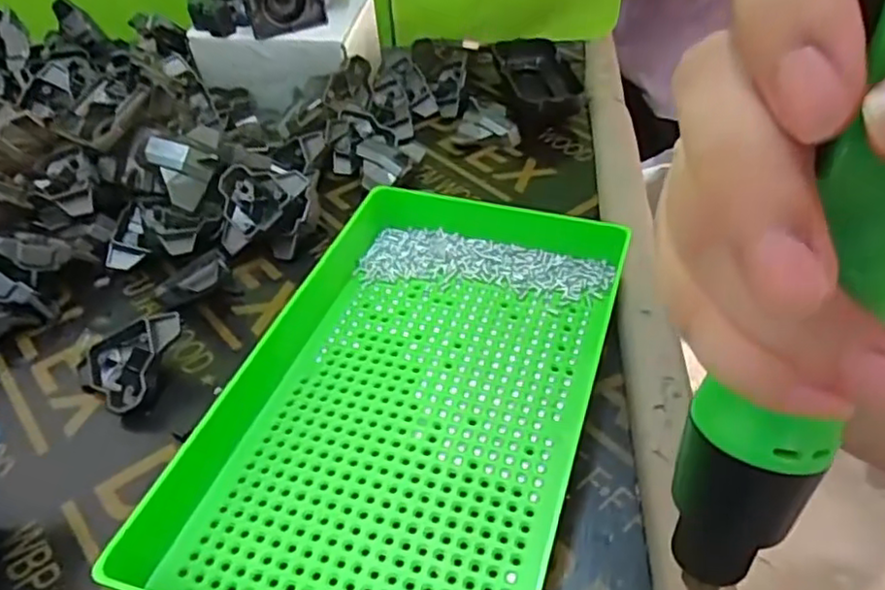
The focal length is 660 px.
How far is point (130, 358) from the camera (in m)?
0.32
